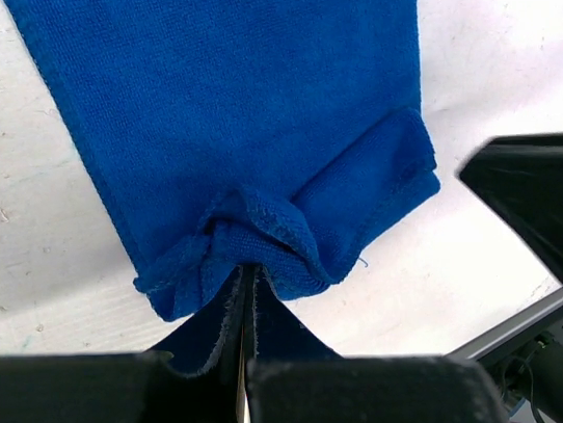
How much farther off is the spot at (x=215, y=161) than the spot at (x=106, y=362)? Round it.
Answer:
13 cm
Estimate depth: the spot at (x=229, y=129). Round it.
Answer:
16 cm
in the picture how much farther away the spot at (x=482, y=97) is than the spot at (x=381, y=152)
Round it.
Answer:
4 cm
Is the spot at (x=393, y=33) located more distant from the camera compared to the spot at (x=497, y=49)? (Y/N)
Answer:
N
